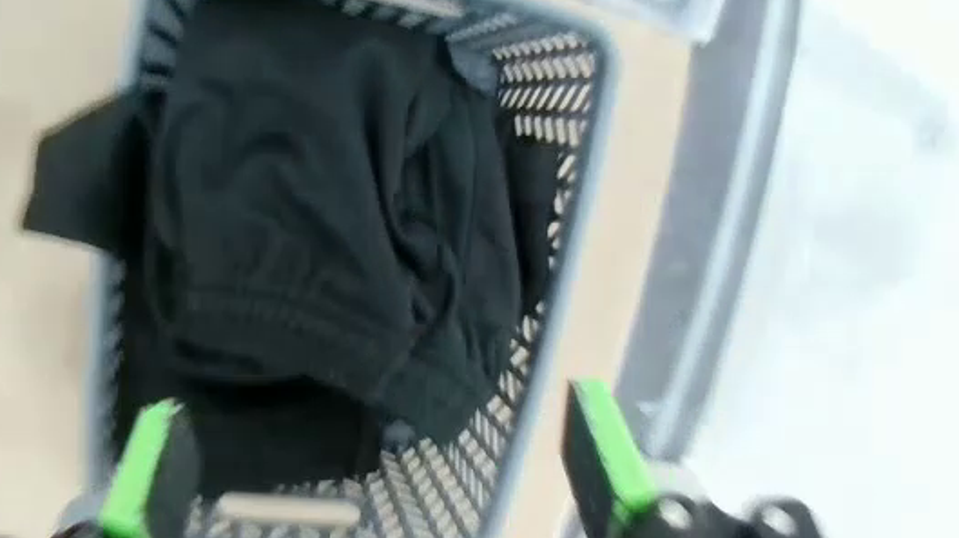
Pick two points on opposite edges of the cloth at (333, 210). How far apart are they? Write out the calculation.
True size: about 18.8 cm
Opposite edges: (123, 304), (498, 137)
Apparent size = sqrt((498 - 123)^2 + (304 - 137)^2) = 411 px
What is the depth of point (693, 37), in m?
1.400
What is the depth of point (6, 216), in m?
0.359
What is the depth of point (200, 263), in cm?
24.6
